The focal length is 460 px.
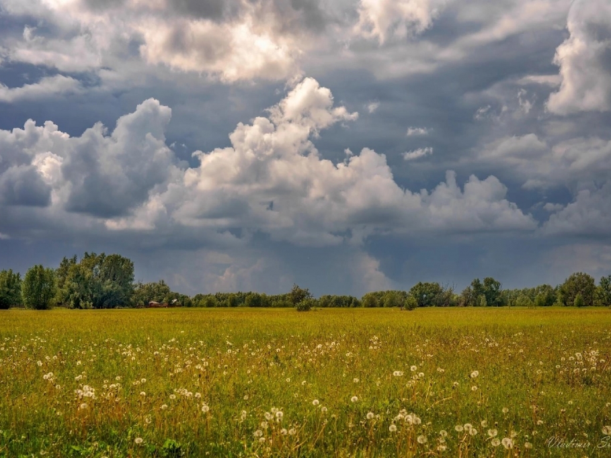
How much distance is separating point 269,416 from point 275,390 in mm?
4187

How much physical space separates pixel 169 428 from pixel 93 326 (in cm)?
3038

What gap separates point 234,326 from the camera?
34339 millimetres

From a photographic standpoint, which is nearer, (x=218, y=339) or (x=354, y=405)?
(x=354, y=405)

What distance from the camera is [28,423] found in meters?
8.87

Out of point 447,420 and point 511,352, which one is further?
point 511,352

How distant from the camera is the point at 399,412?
865cm

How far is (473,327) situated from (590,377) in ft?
64.3

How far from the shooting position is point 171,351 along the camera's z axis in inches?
747

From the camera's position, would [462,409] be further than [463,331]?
No

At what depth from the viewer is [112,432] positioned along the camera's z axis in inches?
325

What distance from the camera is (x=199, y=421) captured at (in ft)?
29.0

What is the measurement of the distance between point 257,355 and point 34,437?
9.54 metres

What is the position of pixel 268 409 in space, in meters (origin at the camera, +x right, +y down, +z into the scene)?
(-0.83, 4.06, 10.23)

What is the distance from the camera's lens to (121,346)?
21.0 m

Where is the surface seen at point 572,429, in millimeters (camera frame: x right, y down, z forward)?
(5560, 4192, 9532)

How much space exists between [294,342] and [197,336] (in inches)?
262

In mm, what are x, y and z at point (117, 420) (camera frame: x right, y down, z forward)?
(-3587, 3680, 8704)

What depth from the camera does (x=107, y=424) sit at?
340 inches

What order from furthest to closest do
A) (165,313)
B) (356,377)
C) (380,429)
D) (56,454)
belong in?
1. (165,313)
2. (356,377)
3. (380,429)
4. (56,454)

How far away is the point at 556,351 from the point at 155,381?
670 inches

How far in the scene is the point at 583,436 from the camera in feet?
29.8

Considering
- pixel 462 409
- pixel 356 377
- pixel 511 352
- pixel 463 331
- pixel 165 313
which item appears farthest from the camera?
pixel 165 313
